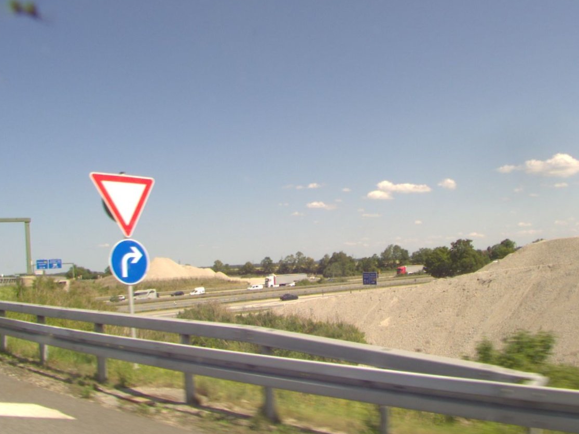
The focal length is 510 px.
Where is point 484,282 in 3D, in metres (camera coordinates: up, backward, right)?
(-4.70, -37.36, 14.56)

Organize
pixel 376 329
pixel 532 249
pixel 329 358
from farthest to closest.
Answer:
pixel 532 249, pixel 376 329, pixel 329 358

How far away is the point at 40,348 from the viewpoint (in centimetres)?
876

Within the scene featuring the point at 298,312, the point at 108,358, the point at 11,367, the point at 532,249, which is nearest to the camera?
the point at 108,358

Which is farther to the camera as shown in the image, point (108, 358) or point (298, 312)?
point (298, 312)

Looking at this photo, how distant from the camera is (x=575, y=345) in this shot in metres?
25.5

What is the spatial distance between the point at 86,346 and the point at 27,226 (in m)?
59.5

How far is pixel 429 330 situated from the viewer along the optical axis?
35.9 metres

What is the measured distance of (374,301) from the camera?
1873 inches

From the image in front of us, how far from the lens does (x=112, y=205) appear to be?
8.58m

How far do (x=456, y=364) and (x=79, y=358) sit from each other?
26.8 meters

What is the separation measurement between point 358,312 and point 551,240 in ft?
60.3

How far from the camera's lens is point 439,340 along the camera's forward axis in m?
34.1

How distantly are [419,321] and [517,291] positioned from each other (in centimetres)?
764

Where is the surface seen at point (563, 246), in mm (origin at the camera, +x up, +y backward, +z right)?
(-2363, -42620, 23208)

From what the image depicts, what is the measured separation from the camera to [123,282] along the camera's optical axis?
28.0 feet

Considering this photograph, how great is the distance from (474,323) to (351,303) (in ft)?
58.9

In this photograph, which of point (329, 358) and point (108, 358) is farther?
point (329, 358)

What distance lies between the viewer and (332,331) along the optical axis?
41022 millimetres

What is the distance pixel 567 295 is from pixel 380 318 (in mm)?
17392

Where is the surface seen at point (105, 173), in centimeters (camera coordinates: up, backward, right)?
(69, -873, -310)

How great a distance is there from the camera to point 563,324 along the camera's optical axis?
27.2 m

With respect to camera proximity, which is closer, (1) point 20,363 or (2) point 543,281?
(1) point 20,363
